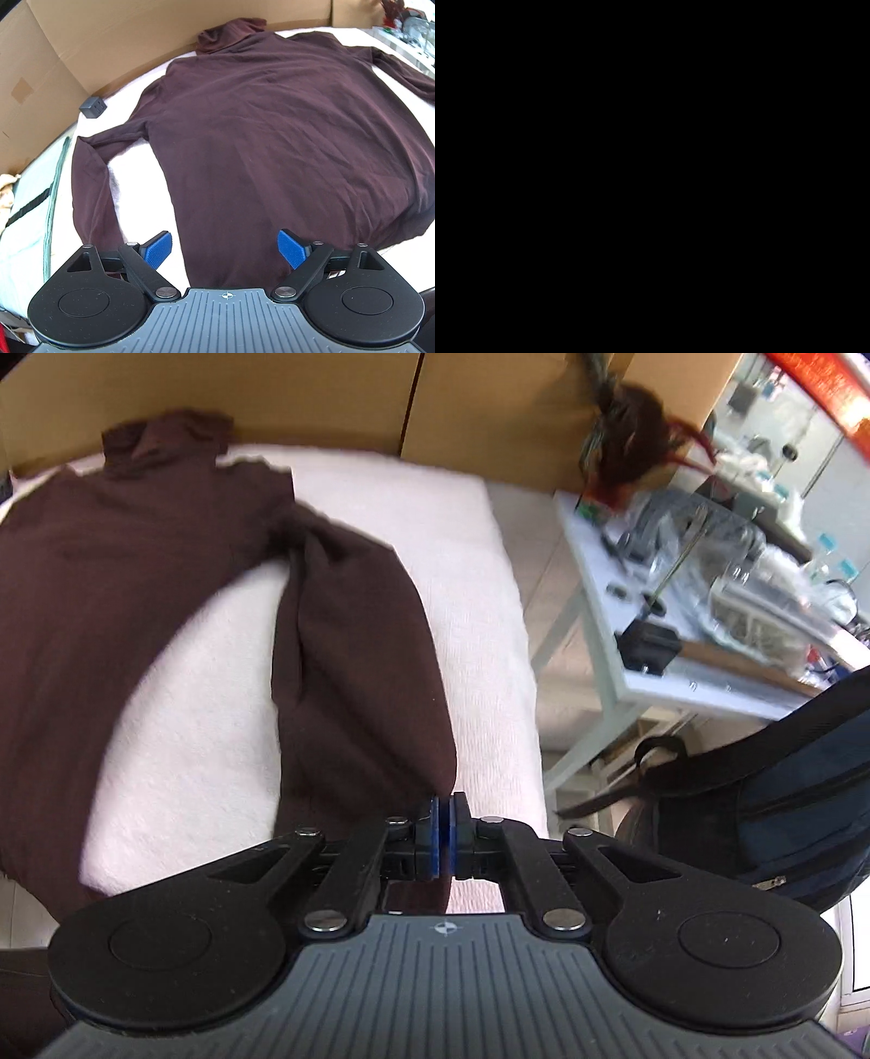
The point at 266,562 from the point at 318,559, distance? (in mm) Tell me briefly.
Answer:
approx 57 mm
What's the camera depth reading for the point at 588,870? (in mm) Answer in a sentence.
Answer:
It's roughly 77 mm from the lens.
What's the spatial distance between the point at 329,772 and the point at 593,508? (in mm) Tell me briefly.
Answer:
roughly 406 mm
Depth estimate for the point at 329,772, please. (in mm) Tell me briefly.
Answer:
Depth: 175 mm.
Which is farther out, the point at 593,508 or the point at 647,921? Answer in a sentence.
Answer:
It's the point at 593,508.
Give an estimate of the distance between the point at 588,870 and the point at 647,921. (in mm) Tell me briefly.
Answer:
About 23 mm.
